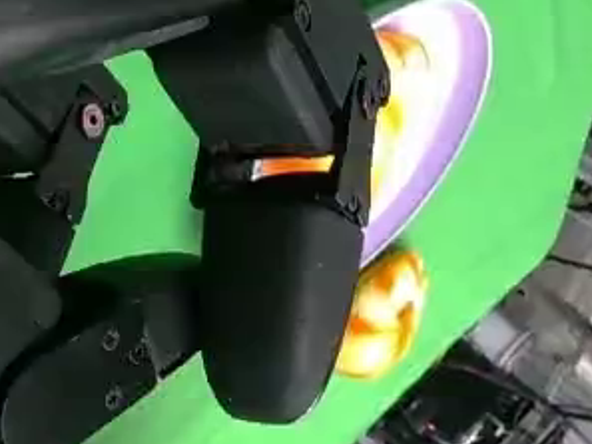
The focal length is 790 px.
| depth diff the point at [457, 255] - the point at [421, 50] (cm) | 32.2 |
| how much farther the point at [519, 208] is than the point at [98, 172] (cm) | 49.4 |
| the point at [519, 439] z-depth (cm) | 284.7 |
